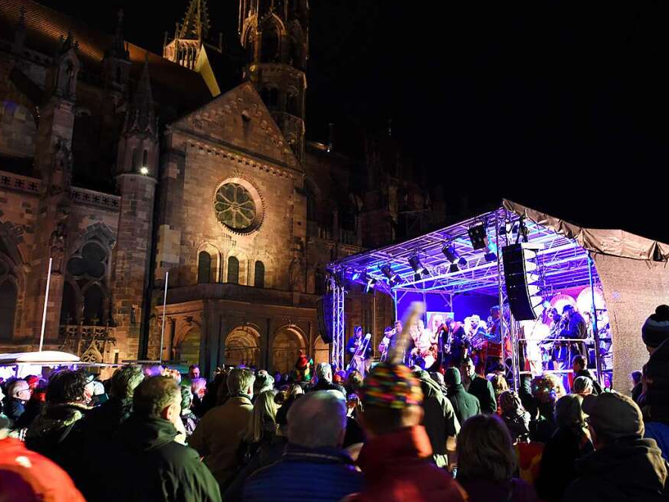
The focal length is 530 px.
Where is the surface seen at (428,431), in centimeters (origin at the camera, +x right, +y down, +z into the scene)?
(84, 161, 476)

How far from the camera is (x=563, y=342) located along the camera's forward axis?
1357cm

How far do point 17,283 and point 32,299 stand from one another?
0.96m

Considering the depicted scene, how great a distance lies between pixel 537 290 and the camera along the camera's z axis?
1386 centimetres

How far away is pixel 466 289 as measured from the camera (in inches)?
722

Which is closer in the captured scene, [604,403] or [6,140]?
[604,403]

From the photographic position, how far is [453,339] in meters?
15.1

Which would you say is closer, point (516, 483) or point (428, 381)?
point (516, 483)

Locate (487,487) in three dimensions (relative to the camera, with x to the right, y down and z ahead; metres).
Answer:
(0.71, 1.09, 2.44)

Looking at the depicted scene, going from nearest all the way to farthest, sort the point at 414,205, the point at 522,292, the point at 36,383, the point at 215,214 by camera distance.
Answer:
the point at 36,383, the point at 522,292, the point at 215,214, the point at 414,205

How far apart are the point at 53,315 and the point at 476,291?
1481cm

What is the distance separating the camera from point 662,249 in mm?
12305

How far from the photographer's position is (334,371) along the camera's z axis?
13.4m

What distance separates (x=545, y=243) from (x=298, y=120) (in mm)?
18477

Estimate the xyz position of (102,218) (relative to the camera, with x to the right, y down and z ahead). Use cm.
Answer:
(-901, -128, 2110)

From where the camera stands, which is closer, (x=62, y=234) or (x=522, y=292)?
(x=522, y=292)

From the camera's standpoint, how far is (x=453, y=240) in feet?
43.5

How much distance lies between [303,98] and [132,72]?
908 centimetres

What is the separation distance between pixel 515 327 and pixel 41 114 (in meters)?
19.6

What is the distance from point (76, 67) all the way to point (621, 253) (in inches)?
813

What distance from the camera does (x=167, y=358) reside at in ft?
68.6

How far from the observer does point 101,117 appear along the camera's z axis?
24.4 meters

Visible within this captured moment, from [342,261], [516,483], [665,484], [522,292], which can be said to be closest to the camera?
[665,484]
